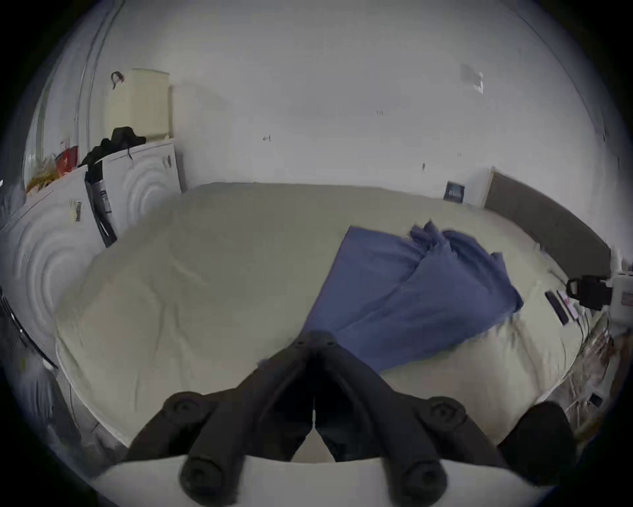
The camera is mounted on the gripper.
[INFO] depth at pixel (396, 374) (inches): 8.1
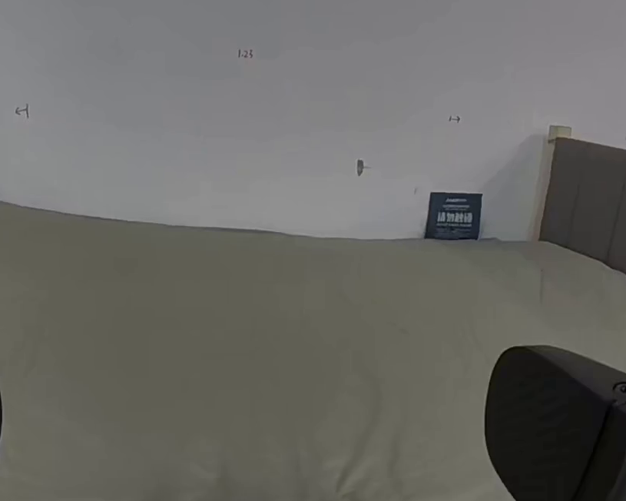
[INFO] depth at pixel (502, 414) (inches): 3.7
